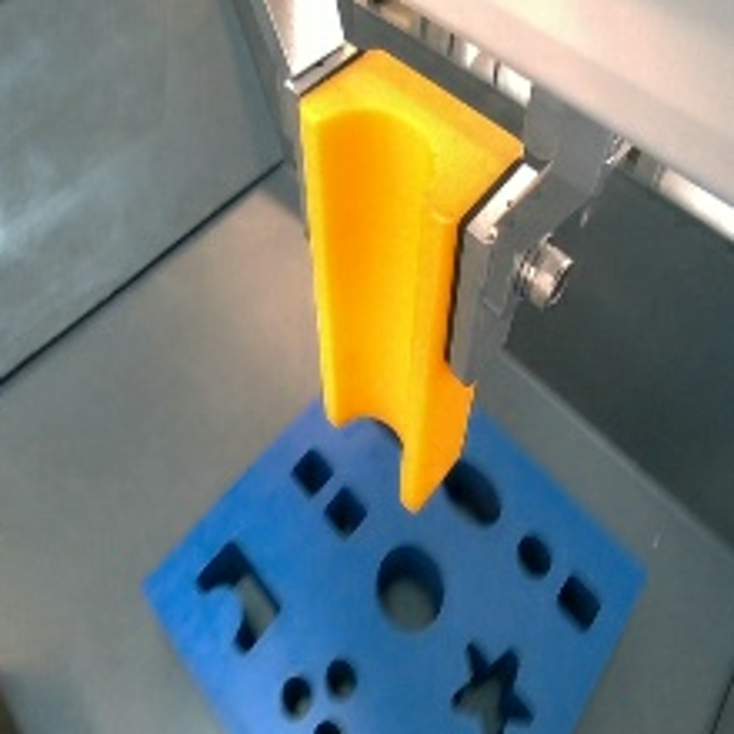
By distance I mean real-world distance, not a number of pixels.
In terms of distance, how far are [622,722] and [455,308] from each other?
1.016ft

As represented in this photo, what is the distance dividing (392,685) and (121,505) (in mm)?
236

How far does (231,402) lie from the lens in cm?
44.2

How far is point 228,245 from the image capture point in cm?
52.9

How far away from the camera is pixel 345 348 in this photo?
0.170m

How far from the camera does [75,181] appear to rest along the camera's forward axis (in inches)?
18.70

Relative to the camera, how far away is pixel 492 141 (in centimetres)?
12.0

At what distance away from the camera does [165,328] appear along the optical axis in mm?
479

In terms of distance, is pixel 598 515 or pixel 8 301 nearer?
pixel 598 515

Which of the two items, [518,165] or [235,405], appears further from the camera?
[235,405]

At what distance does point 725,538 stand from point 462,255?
378 millimetres

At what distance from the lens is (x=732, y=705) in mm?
323

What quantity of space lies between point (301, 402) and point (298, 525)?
118 millimetres

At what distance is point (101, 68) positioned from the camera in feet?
1.537

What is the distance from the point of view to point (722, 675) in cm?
34.1

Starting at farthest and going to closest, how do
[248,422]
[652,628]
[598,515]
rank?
[248,422] → [598,515] → [652,628]

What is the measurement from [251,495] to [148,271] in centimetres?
25.4

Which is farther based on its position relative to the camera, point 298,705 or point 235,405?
point 235,405

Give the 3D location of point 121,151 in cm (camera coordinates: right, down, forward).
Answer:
(-23.1, -15.2, 49.3)

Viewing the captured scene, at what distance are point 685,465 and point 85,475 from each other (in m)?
0.459

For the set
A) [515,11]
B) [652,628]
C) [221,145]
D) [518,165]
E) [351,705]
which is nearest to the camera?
[515,11]

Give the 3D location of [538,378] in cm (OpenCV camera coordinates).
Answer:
(14.9, 0.8, 45.1)

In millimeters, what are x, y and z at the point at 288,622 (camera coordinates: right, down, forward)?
(-47, 115, 309)
